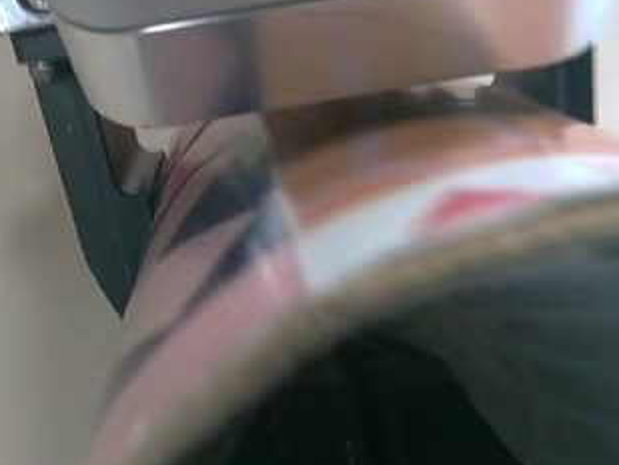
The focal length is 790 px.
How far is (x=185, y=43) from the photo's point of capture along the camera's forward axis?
0.06 meters

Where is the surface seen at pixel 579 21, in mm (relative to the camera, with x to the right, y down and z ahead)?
(21, -17, 63)

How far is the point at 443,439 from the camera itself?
6.5cm

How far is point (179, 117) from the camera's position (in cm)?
6.2

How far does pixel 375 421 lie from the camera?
6.7 cm

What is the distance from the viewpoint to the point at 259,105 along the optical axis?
0.204 feet

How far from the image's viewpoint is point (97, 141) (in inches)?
4.27

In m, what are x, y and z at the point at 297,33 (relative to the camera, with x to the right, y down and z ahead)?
(-0.001, -0.015, 0.059)

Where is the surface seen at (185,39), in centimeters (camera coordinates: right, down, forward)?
(-0.9, -1.4, 5.8)

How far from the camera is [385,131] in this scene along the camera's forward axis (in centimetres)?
6.8

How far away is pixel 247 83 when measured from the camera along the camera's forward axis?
61 millimetres

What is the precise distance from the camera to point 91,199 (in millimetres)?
114
